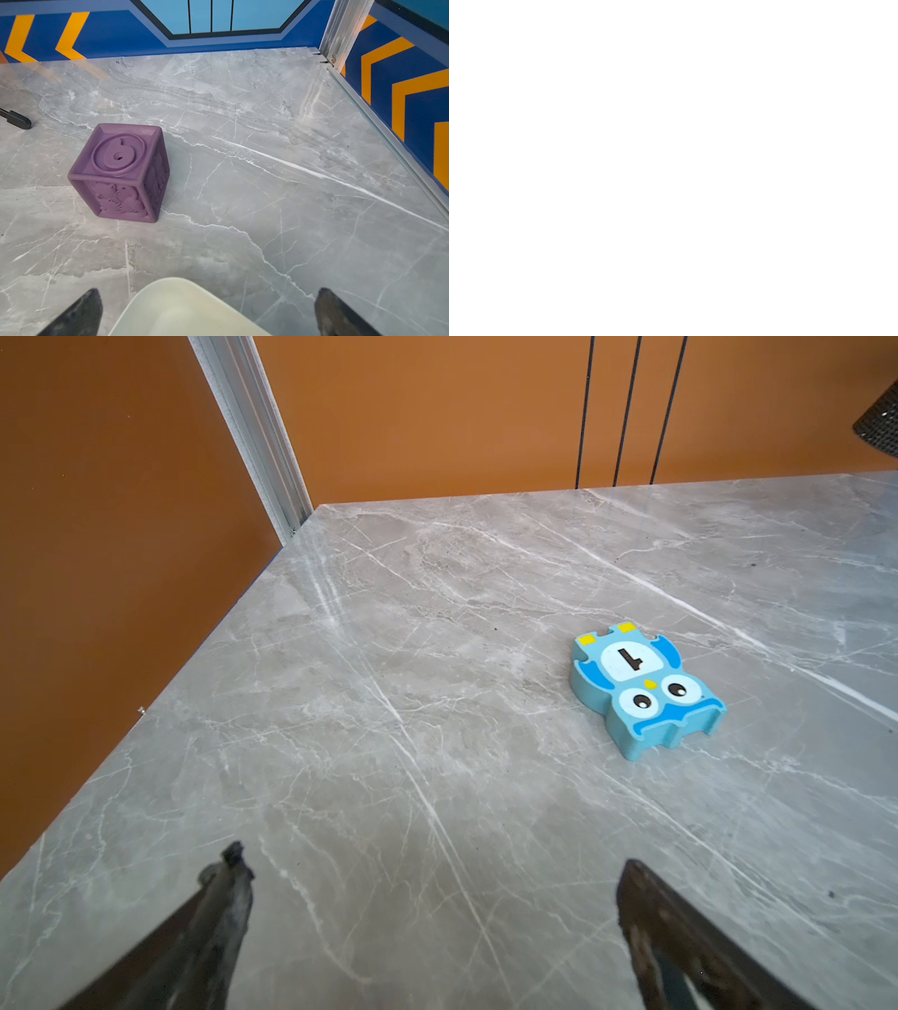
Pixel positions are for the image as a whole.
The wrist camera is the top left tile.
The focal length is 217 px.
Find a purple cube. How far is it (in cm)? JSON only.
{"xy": [119, 172], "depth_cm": 15.4}
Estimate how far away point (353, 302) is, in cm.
15.3
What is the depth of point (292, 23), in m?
0.384
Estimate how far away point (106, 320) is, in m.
0.148
